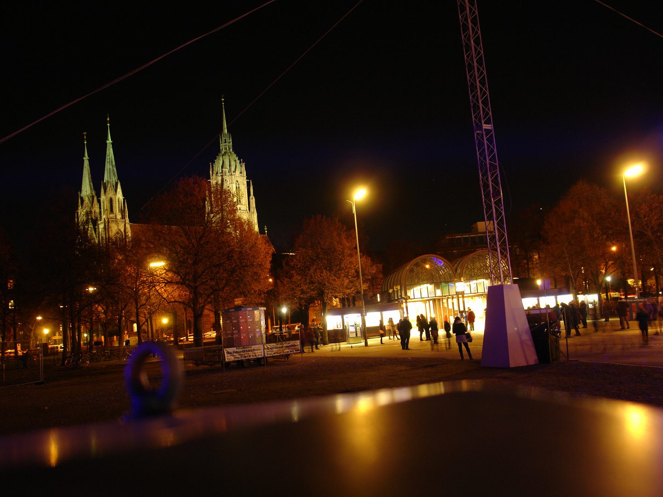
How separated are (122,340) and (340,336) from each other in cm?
2264

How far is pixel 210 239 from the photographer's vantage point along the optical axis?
34.6 meters

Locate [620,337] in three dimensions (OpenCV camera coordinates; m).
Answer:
(12.71, 3.93, 21.83)

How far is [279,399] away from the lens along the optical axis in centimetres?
1129

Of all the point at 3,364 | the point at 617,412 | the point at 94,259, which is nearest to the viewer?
the point at 617,412

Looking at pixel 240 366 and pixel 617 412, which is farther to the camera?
pixel 240 366

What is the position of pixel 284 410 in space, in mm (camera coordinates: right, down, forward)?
(-908, 3118, 9550)

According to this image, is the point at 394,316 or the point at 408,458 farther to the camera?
the point at 394,316

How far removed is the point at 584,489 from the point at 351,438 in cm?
306

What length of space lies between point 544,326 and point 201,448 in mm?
12104

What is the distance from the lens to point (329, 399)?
10754 mm

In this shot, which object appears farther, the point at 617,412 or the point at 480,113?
the point at 480,113

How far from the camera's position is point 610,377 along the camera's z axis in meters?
11.6

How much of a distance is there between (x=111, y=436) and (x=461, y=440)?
544 centimetres

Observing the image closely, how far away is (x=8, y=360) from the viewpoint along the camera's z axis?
2735 cm

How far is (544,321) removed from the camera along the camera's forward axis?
15682 millimetres

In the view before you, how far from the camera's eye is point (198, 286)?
33855 millimetres

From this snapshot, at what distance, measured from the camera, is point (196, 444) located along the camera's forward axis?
22.5ft

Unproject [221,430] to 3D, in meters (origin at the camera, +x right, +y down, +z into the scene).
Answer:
(-1.74, 2.88, 7.85)

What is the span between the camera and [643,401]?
868cm

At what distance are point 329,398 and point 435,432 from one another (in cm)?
434

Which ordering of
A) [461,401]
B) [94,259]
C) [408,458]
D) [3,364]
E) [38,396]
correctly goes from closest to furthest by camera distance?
[408,458] < [461,401] < [38,396] < [3,364] < [94,259]

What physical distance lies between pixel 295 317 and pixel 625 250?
47691mm
